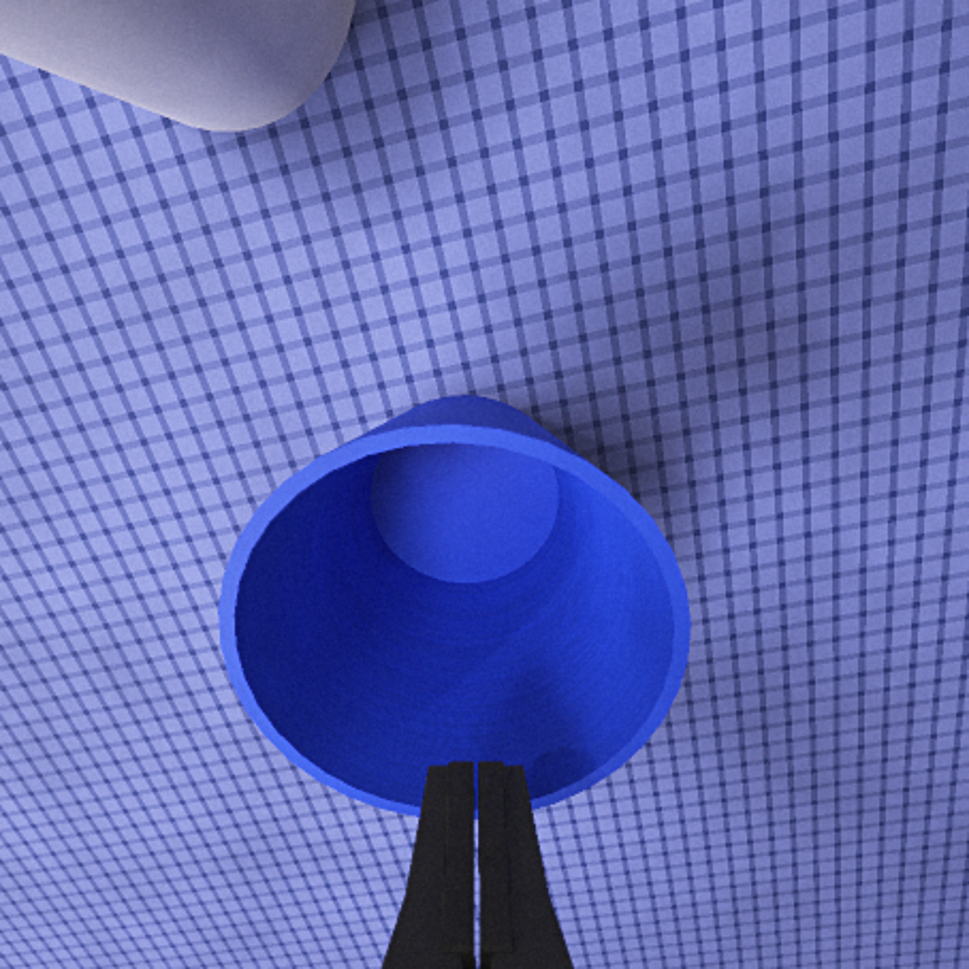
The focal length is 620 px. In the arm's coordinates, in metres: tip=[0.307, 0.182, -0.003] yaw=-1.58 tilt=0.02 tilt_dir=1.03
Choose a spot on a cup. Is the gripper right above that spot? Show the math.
Cup: at (453, 609)
Spot straight below the gripper: (479, 583)
Gap right in the picture ≈ -0.008 m
Gap up in the picture ≈ -0.002 m
Picture right, in the arm's axes = (cos(yaw), sin(yaw)) = (cos(-1.58), sin(-1.58)) = (-0.009, -1.000)
Picture up, in the arm's axes = (-sin(yaw), cos(yaw)) = (1.000, -0.009)
Move = gap right · picture right + gap up · picture up = -0.008 · (-0.009, -1.000) + (-0.002) · (1.000, -0.009) = (-0.002, 0.008) m
Goal = tip + move = (0.307, 0.182) + (-0.002, 0.008) = (0.305, 0.190) m
Distance to move = √((-0.002)² + 0.008²) = 0.008 m
Lined up (within 0.02 m)? 0.008 < 0.02, so yes
